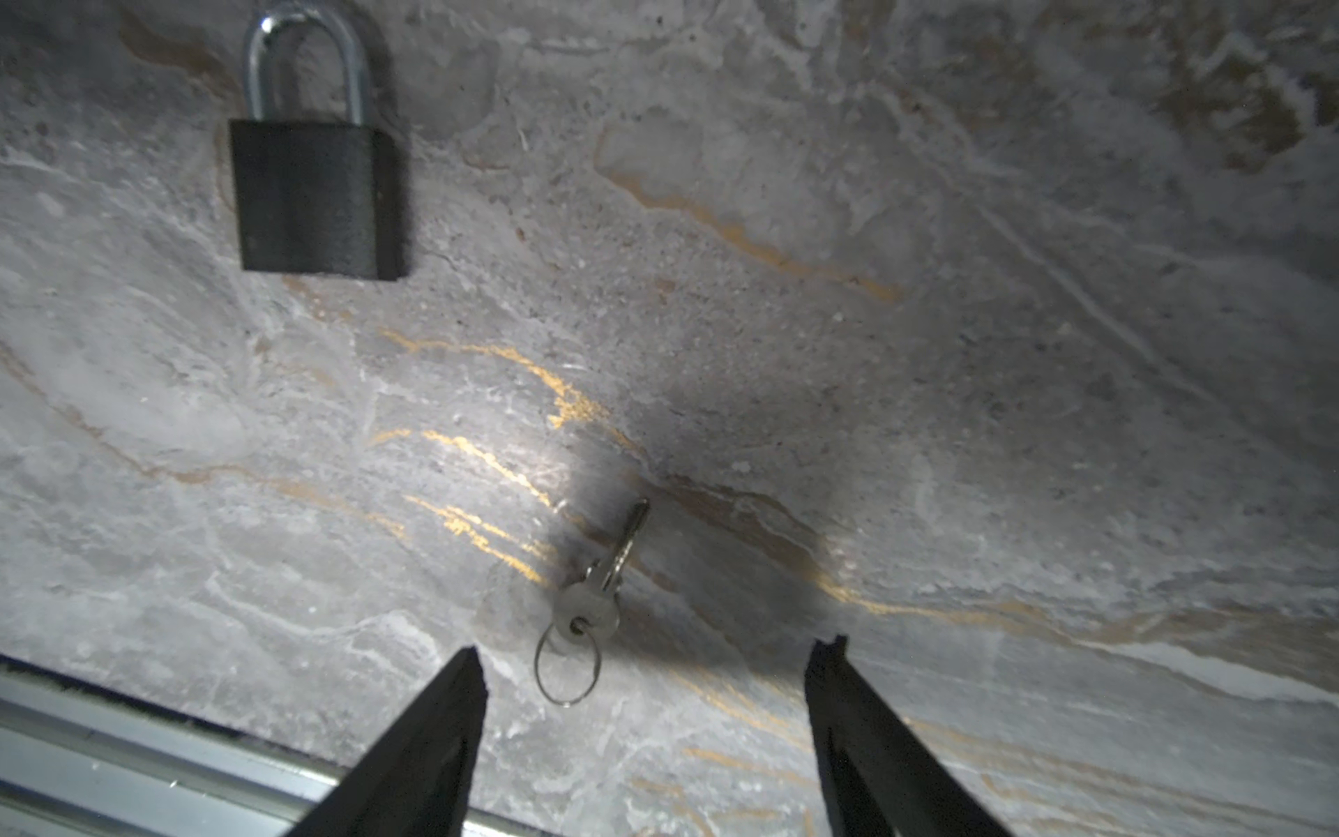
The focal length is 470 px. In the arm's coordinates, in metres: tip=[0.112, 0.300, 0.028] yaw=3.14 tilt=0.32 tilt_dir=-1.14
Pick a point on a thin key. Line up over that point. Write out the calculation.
Thin key: pixel (601, 580)
Where the gripper would land: (653, 608)
Offset right in the image ≈ -0.012 m
Offset up in the image ≈ 0.006 m
Image right, in the arm's axes = (cos(yaw), sin(yaw)) = (cos(3.14), sin(3.14)) = (-1.000, 0.002)
Image up, in the arm's axes = (-sin(yaw), cos(yaw)) = (-0.002, -1.000)
Move = offset right * image right + offset up * image up = -0.012 * (-1.000, 0.002) + 0.006 * (-0.002, -1.000) = (0.012, -0.006) m
Target = tip + move = (0.112, 0.300) + (0.012, -0.006) = (0.124, 0.294) m
Length of the move = sqrt(0.012^2 + (-0.006)^2) = 0.013 m
Lined up to begin with (within 0.02 m)? 0.013 < 0.02, so yes
